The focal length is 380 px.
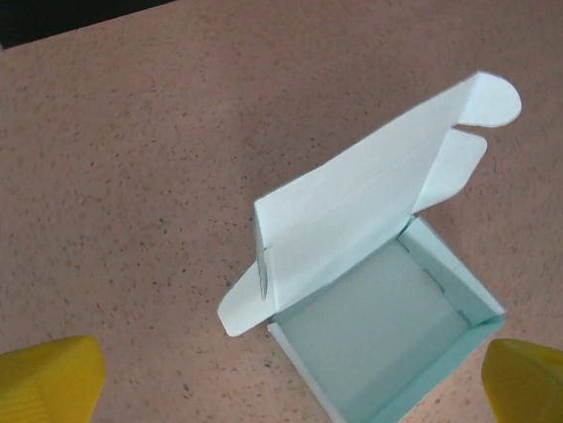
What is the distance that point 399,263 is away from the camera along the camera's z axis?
34.5 cm

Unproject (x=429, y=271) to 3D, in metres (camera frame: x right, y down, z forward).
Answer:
(0.131, 0.053, 0.337)

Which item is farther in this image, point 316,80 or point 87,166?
point 316,80

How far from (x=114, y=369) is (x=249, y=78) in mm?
315

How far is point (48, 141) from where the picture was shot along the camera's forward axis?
0.37 metres

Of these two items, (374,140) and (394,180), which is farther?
(394,180)

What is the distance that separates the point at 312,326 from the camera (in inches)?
12.37

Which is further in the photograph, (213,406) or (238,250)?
(238,250)

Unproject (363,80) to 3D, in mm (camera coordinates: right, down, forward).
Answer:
(95, -150, 440)

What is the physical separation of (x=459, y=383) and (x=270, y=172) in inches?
9.69

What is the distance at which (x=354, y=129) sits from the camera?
0.41 m

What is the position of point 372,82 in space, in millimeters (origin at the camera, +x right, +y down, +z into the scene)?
(105, -148, 441)

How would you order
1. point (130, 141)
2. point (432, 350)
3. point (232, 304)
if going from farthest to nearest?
point (130, 141)
point (432, 350)
point (232, 304)

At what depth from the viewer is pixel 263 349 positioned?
11.98 inches

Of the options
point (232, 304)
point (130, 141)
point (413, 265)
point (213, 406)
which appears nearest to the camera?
point (232, 304)

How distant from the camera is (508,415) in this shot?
8.2 centimetres

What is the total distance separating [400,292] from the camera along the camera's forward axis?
33.3 cm

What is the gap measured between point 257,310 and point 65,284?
0.588ft

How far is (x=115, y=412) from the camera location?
27.7 centimetres

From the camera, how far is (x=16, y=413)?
6.6 centimetres

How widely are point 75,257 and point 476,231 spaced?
0.37 m

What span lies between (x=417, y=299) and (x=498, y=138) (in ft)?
0.71

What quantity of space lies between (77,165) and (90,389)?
32.3 cm
